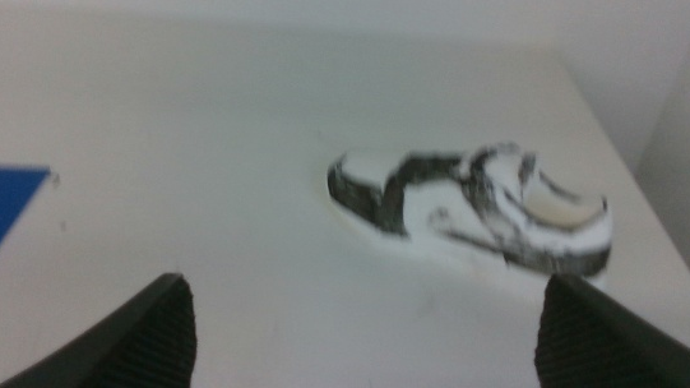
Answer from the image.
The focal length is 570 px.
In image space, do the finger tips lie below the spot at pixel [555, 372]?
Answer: no
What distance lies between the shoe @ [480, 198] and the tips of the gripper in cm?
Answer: 18.5 centimeters
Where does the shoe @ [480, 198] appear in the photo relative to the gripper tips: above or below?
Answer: above
